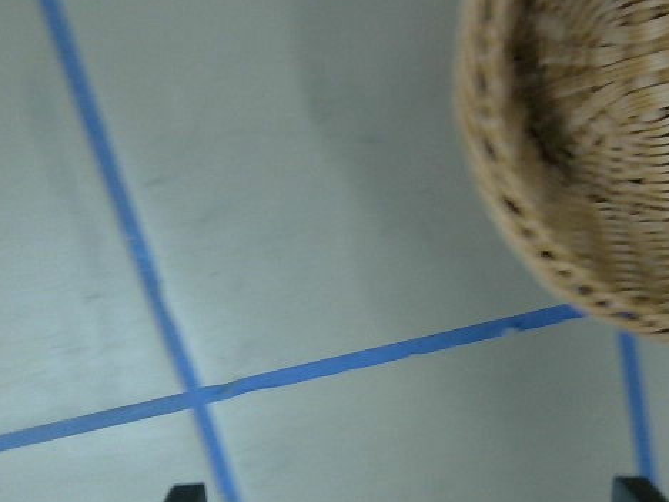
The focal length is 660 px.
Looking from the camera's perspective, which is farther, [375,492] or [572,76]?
[375,492]

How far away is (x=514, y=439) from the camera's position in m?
0.373

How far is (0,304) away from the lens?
13.84 inches

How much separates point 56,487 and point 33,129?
0.202m

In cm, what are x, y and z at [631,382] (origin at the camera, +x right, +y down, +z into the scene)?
(16.5, 7.3, 36.2)

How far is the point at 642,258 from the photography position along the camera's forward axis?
0.304 meters

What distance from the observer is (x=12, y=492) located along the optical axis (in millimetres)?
383

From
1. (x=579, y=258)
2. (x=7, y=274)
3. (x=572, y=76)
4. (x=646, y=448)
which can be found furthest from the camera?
(x=646, y=448)

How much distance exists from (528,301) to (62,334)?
248mm

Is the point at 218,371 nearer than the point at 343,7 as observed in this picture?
No

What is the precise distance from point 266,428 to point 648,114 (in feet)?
0.840

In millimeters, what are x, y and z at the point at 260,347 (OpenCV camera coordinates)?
(-40, 52, 358)

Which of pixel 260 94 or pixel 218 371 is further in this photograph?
pixel 218 371

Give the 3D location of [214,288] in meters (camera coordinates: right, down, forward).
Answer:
(-0.062, 0.020, 0.348)

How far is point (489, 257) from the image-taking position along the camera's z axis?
0.343 meters

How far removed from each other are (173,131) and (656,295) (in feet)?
0.776

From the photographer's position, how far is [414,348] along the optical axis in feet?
1.171

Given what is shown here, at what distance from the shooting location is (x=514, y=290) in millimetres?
348

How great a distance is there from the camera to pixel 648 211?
325 millimetres

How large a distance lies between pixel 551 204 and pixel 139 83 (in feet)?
0.657

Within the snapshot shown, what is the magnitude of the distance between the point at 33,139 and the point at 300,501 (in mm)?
243

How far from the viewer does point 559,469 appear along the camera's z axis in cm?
37.8

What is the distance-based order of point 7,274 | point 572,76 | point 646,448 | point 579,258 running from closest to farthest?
1. point 579,258
2. point 572,76
3. point 7,274
4. point 646,448
